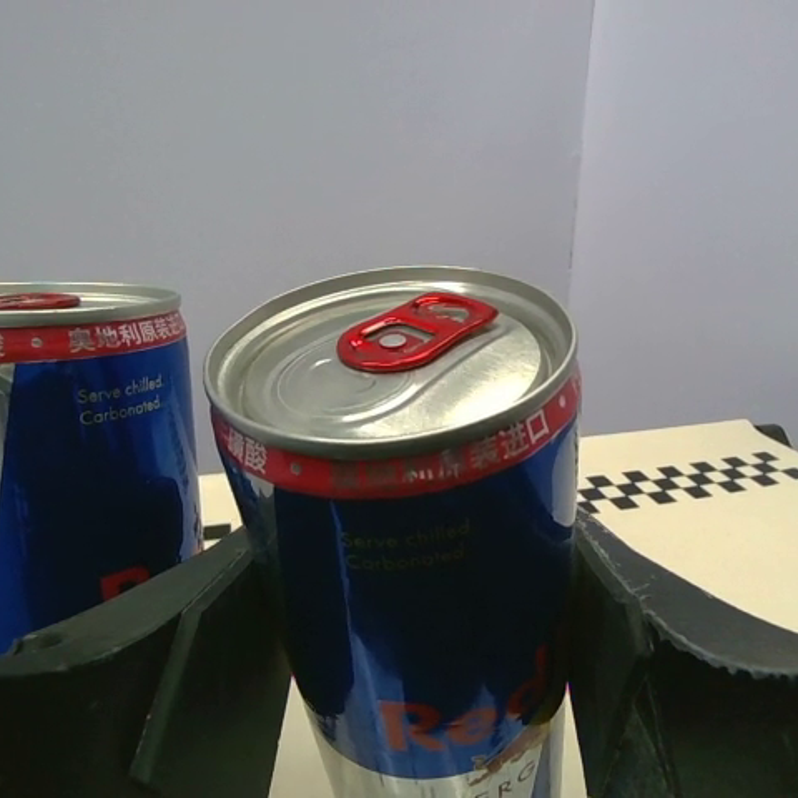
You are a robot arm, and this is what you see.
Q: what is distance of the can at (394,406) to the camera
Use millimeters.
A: 90 mm
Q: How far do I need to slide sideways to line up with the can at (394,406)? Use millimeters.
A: 2 mm left
